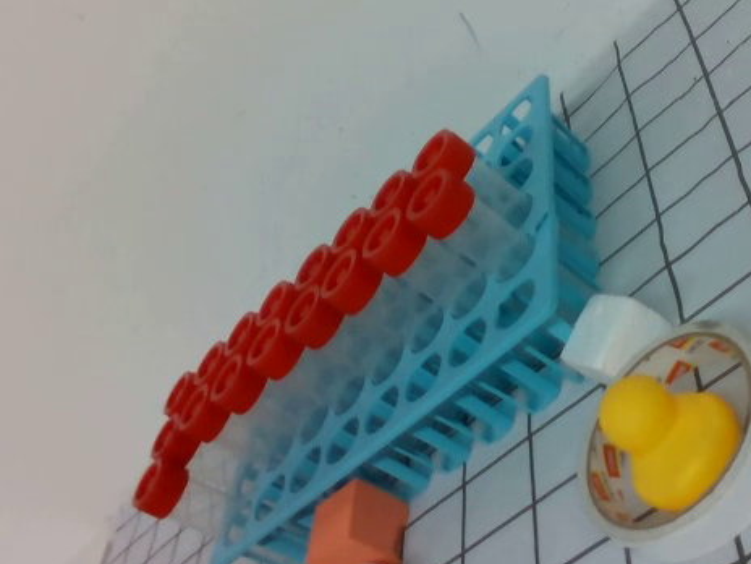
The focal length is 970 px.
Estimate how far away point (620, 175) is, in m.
0.485
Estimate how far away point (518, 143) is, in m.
0.507
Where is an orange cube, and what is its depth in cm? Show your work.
Pixel: (361, 522)
Edges: (314, 524), (402, 536)
Span in pixels = √((402 − 314)² + (536 − 524)²) = 89 px
True span ≈ 4.1 cm
Depth = focal length × true span / span in pixels = 970 × 4.1 / 89 = 44.7 cm
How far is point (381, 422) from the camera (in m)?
0.453
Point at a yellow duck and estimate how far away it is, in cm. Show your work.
Pixel: (682, 438)
Edges: (603, 429), (728, 462)
Span in pixels = √((728 − 603)² + (462 − 429)²) = 129 px
True span ≈ 4.3 cm
Depth = focal length × true span / span in pixels = 970 × 4.3 / 129 = 32.3 cm
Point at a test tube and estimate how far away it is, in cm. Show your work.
Pixel: (447, 208)
Edges: (417, 188), (525, 263)
Span in pixels = √((525 − 417)² + (263 − 188)²) = 131 px
True span ≈ 5.6 cm
Depth = focal length × true span / span in pixels = 970 × 5.6 / 131 = 41.5 cm
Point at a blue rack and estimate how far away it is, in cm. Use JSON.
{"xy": [397, 427], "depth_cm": 42.4}
